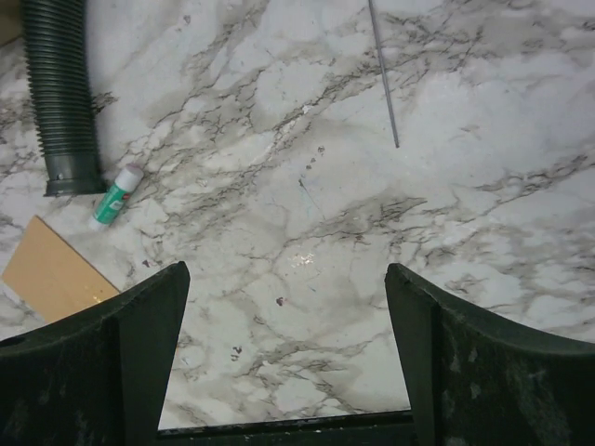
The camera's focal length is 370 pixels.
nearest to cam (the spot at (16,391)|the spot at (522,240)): spot at (16,391)
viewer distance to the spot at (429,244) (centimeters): 32.5
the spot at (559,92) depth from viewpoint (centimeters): 27.7
